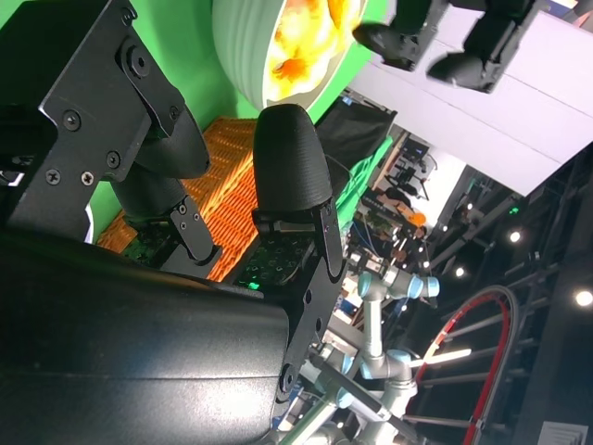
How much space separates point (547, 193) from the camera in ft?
14.760

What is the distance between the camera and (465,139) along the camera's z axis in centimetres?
242.0

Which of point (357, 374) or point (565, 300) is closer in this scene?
point (357, 374)

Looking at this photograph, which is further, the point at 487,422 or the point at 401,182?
the point at 401,182

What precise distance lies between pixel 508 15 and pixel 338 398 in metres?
1.401

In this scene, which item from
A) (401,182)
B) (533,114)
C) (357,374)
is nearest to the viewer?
(357,374)

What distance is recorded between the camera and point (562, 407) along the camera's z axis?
8.609 feet

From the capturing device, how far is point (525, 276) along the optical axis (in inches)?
160.77

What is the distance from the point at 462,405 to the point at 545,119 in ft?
11.070

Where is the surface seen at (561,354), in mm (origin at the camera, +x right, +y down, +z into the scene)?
(2125, 1087, 2909)

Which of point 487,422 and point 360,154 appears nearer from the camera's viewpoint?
point 360,154

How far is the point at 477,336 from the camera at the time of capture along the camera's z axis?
4494mm

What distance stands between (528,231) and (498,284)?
2.512ft

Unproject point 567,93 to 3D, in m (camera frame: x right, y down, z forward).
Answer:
(1.440, -0.696, 1.923)

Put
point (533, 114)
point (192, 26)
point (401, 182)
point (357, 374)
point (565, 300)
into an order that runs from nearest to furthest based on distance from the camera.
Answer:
point (192, 26), point (357, 374), point (533, 114), point (565, 300), point (401, 182)

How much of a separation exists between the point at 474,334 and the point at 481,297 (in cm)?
47.6

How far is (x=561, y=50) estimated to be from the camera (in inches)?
71.28

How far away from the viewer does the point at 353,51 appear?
72.8 cm

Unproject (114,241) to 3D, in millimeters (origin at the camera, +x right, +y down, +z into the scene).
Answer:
(-186, 20, 356)

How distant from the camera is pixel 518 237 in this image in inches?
182.19

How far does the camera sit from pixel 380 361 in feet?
5.387

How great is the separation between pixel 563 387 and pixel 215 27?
348.2 centimetres

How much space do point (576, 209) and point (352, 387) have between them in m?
4.128
